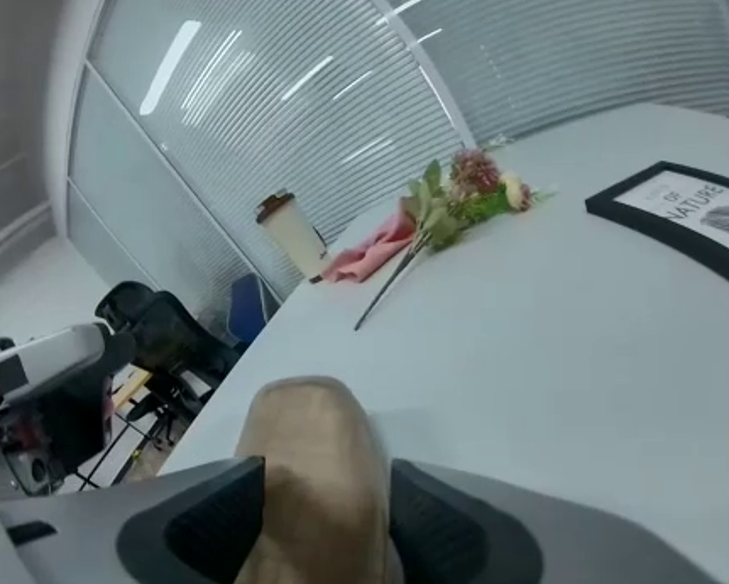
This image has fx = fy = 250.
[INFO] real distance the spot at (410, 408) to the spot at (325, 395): 7.4 cm.
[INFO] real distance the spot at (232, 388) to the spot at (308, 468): 29.9 cm.
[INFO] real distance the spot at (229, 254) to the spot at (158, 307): 47.8 cm.
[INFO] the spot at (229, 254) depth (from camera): 124.5 cm.
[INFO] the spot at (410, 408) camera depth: 16.1 cm.
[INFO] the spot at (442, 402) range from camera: 15.4 cm.
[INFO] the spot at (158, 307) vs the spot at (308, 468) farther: The spot at (158, 307).
